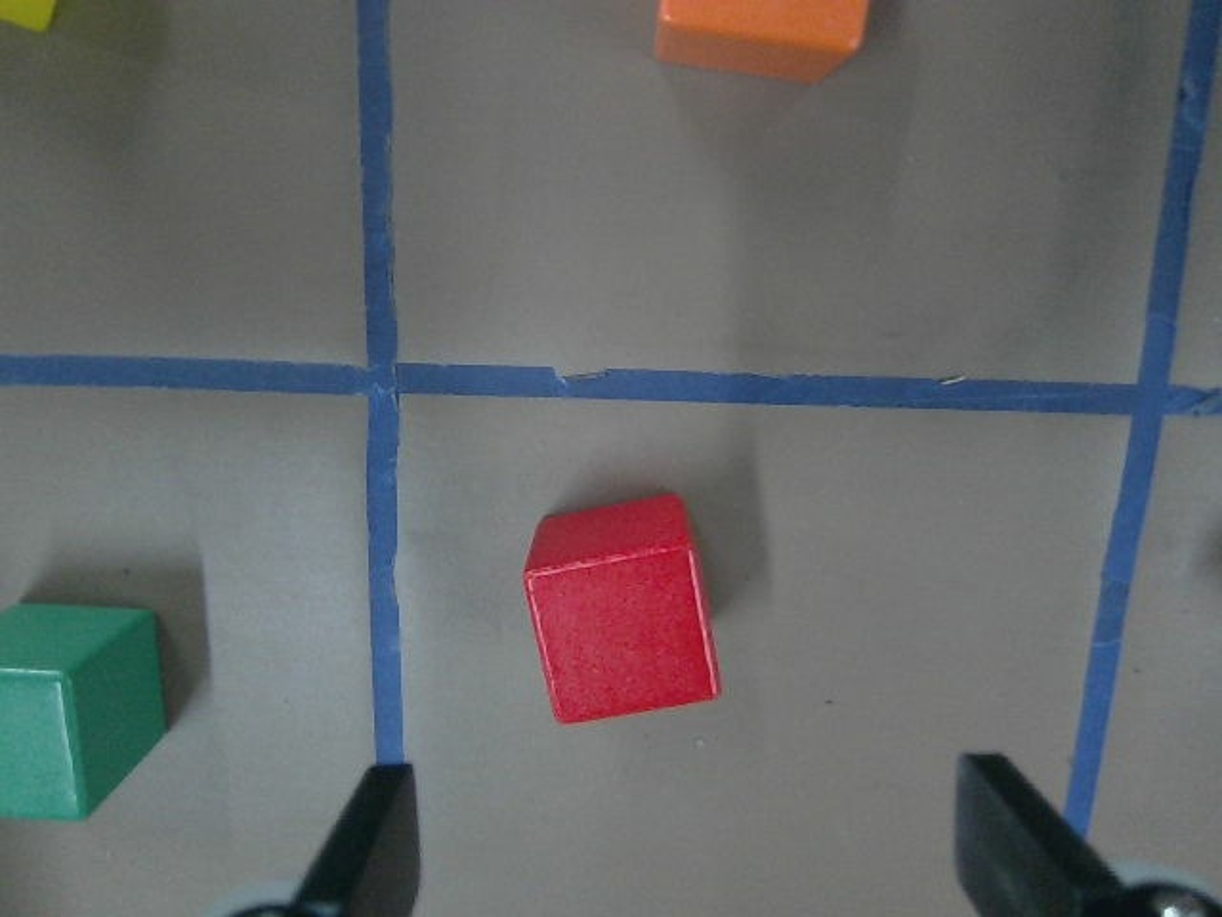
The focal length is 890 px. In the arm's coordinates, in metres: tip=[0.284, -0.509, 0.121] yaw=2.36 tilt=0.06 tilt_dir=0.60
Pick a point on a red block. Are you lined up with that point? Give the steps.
Red block: at (617, 600)
Where the gripper would land: (661, 611)
Gap right in the image ≈ -0.013 m
Gap up in the image ≈ 0.003 m
Image right, in the arm's axes = (cos(yaw), sin(yaw)) = (cos(2.36), sin(2.36)) = (-0.710, 0.704)
Image up, in the arm's axes = (-sin(yaw), cos(yaw)) = (-0.704, -0.710)
Move = gap right * image right + gap up * image up = -0.013 * (-0.710, 0.704) + 0.003 * (-0.704, -0.710) = (0.007, -0.011) m
Goal = tip + move = (0.284, -0.509) + (0.007, -0.011) = (0.291, -0.520) m
Distance to move = sqrt(0.007^2 + (-0.011)^2) = 0.013 m
Lined up (within 0.02 m)? 0.013 < 0.02, so yes
